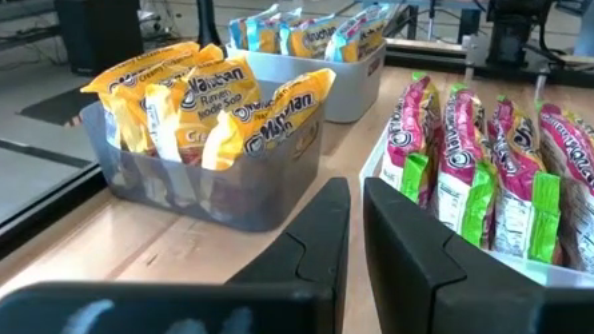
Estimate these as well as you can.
Q: If this picture were projected onto a screen, which side would the red-green Maruchan packet located at 526,199 be on for the audience in front: right or left?
A: Right
Q: Splitting the image with a vertical line between the red-green Maruchan packet located at 526,199 and the yellow packet located at 254,127, is the yellow packet located at 254,127 in the right or left part?
A: Left
